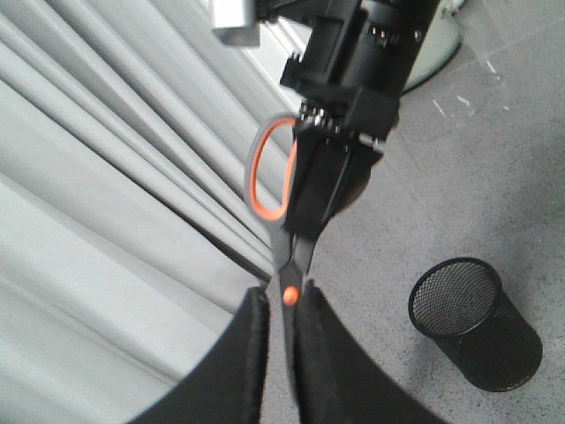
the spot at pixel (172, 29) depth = 86.2 centimetres
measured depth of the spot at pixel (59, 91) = 67.9 centimetres
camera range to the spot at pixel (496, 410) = 40.2 centimetres
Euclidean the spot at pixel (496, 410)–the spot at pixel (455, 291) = 10.9 centimetres
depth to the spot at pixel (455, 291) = 42.9 centimetres
